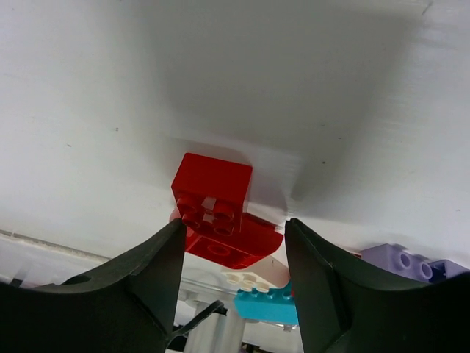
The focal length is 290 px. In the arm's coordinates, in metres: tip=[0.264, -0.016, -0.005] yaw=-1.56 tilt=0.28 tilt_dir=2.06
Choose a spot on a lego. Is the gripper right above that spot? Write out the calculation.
Lego: at (275, 305)
Going straight down, the gripper lands at: (234, 222)
Error right in the picture ≈ 0.034 m
Error up in the picture ≈ -0.111 m
Picture right, in the arm's axes = (cos(yaw), sin(yaw)) = (cos(-1.56), sin(-1.56)) = (0.011, -1.000)
Picture up, in the arm's axes = (-sin(yaw), cos(yaw)) = (1.000, 0.011)
Move = error right × picture right + error up × picture up = 0.034 × (0.011, -1.000) + (-0.111) × (1.000, 0.011) = (-0.111, -0.035) m
Target = tip + move = (0.264, -0.016) + (-0.111, -0.035) = (0.153, -0.051) m
Distance to move = √((-0.111)² + (-0.035)²) = 0.116 m
Lined up (within 0.02 m)? 0.116 ≥ 0.02, so no
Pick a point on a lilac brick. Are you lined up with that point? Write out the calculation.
Lilac brick: at (387, 257)
Going straight down, the gripper lands at: (234, 222)
Error right in the picture ≈ 0.083 m
Error up in the picture ≈ -0.016 m
Picture right, in the arm's axes = (cos(yaw), sin(yaw)) = (cos(-1.56), sin(-1.56)) = (0.011, -1.000)
Picture up, in the arm's axes = (-sin(yaw), cos(yaw)) = (1.000, 0.011)
Move = error right × picture right + error up × picture up = 0.083 × (0.011, -1.000) + (-0.016) × (1.000, 0.011) = (-0.015, -0.083) m
Target = tip + move = (0.264, -0.016) + (-0.015, -0.083) = (0.249, -0.099) m
Distance to move = √((-0.015)² + (-0.083)²) = 0.084 m
Lined up (within 0.02 m)? 0.084 ≥ 0.02, so no
